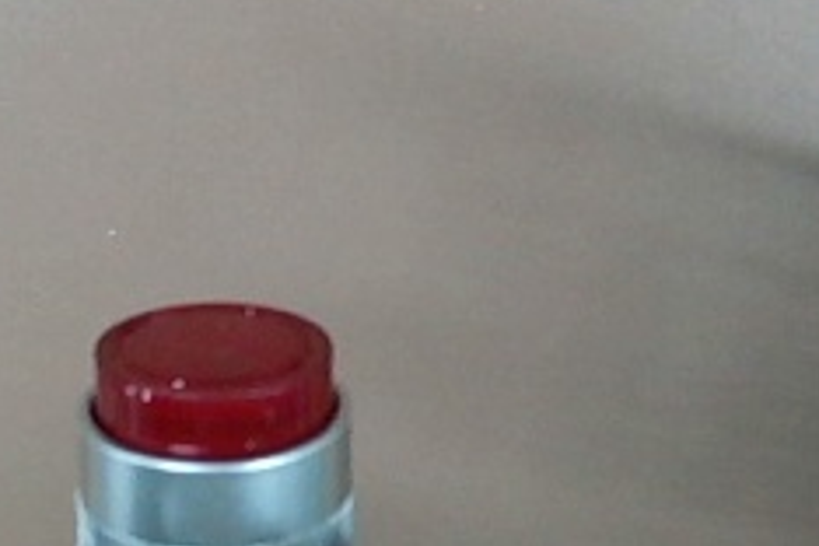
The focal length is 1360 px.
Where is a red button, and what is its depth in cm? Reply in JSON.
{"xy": [215, 383], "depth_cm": 12.5}
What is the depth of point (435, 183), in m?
0.44
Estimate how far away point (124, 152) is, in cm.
43.7
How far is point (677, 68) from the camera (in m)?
0.44
